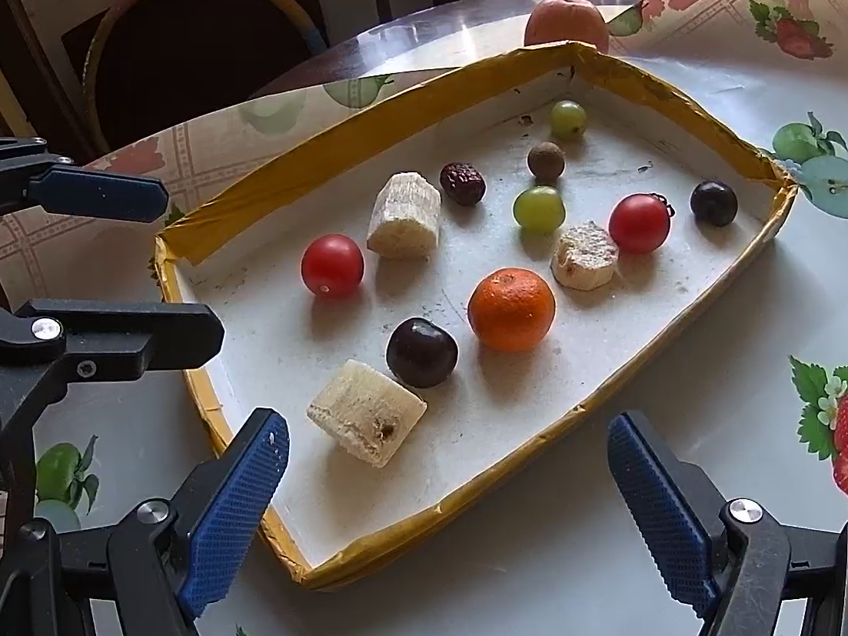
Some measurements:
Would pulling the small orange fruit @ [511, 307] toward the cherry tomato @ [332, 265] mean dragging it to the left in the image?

Yes

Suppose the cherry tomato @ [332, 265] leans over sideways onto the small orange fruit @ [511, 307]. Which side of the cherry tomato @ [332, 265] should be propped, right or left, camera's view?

Right

